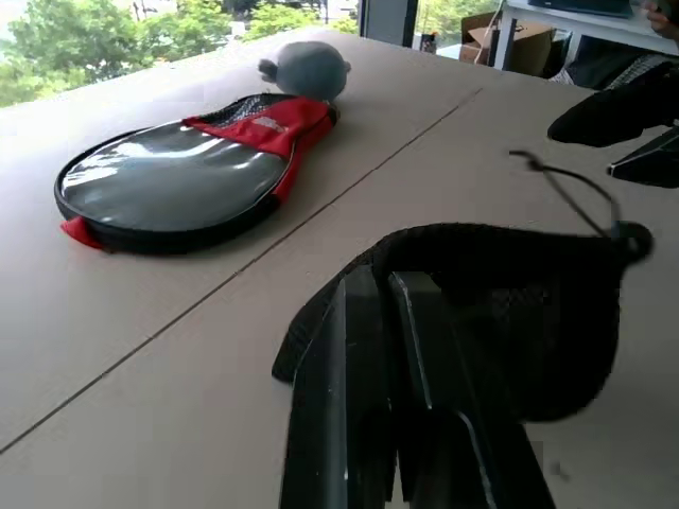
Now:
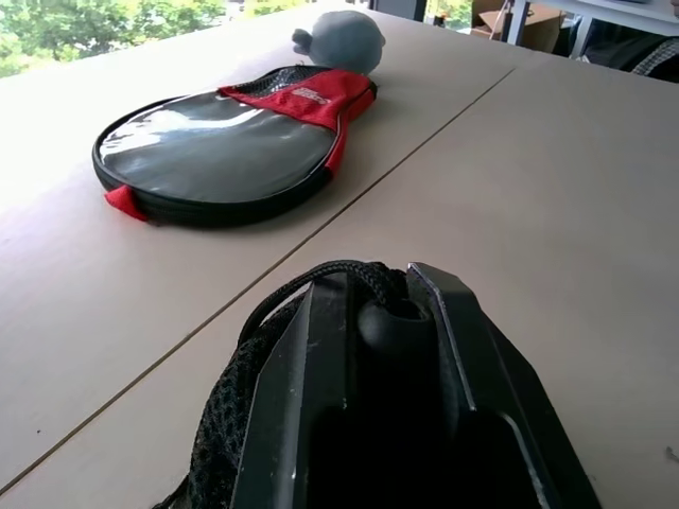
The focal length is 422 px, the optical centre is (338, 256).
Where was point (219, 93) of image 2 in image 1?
[183, 124]
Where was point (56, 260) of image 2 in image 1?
[12, 287]
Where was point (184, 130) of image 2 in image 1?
[144, 162]
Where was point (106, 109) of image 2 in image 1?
[79, 140]
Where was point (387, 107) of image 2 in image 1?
[348, 131]
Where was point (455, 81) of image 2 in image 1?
[419, 103]
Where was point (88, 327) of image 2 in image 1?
[31, 350]
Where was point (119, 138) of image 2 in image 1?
[82, 170]
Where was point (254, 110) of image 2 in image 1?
[214, 140]
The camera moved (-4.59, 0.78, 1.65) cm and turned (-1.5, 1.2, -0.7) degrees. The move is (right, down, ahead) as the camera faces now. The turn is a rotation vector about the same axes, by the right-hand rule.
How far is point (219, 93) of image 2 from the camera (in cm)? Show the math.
In image 1: (183, 124)
Lens distortion: small
Corrected for the turn = (183, 124) rotated by (1.5, -1.2, 0.7) degrees = (173, 109)
Disparity in x = 173 − 219 = -46 px
Pixels from centre = 173 − 338 = -165 px
Depth = (focal length × move right − pixels from centre × move ahead) / disparity = (422 × (-4.59) − (-165) × 1.65) / (-46) = (-1936.98 − (-272.25)) / (-46) = -1664.73 / (-46) = 36.2 cm
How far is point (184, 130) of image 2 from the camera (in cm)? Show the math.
In image 1: (144, 162)
Lens distortion: small
Corrected for the turn = (144, 162) rotated by (1.5, -1.2, 0.7) degrees = (133, 147)
Disparity in x = 133 − 184 = -51 px
Pixels from centre = 133 − 338 = -205 px
Depth = (focal length × move right − pixels from centre × move ahead) / disparity = (422 × (-4.59) − (-205) × 1.65) / (-51) = (-1936.98 − (-338.25)) / (-51) = -1598.73 / (-51) = 31.3 cm
